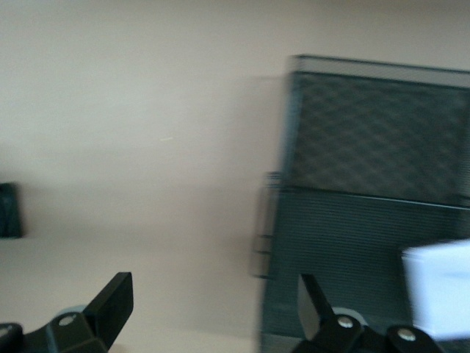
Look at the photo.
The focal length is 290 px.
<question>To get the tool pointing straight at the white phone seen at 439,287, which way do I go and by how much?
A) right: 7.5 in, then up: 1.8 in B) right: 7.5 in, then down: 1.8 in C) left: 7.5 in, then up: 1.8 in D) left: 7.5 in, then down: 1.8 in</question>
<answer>B</answer>
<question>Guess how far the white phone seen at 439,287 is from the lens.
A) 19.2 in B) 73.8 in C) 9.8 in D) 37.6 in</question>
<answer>C</answer>
